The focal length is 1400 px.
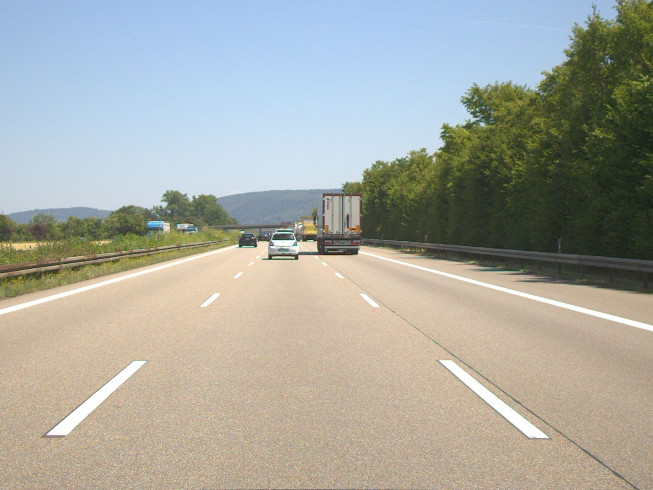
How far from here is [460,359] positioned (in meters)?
16.6

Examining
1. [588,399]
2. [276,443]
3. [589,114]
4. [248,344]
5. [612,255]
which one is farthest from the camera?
[589,114]

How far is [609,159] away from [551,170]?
9.74 m

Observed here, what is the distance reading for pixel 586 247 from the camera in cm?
5384

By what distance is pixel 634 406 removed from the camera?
12.2 metres

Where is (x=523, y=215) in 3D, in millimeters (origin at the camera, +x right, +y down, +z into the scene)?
(9721, -1437, 69169)

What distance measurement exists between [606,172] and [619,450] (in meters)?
40.8

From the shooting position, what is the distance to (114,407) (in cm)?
1201

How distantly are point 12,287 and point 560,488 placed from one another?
25.6 m

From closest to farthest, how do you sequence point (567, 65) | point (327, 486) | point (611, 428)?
point (327, 486), point (611, 428), point (567, 65)

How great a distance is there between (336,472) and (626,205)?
127ft

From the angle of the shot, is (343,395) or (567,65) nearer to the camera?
(343,395)

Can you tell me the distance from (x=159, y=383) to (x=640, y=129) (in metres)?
32.9

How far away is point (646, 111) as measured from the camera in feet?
146

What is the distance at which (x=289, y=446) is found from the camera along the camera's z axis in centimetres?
990

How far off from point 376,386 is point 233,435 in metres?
3.53

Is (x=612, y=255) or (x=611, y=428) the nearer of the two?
(x=611, y=428)

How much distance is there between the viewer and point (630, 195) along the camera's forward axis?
4537 centimetres

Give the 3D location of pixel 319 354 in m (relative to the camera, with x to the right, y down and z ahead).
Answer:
(-0.09, 1.34, 17.19)

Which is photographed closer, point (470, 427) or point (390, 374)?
point (470, 427)

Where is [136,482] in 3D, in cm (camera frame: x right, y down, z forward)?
(-115, 142, 844)

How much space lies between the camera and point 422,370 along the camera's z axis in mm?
15318

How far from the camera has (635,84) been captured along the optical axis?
160 feet
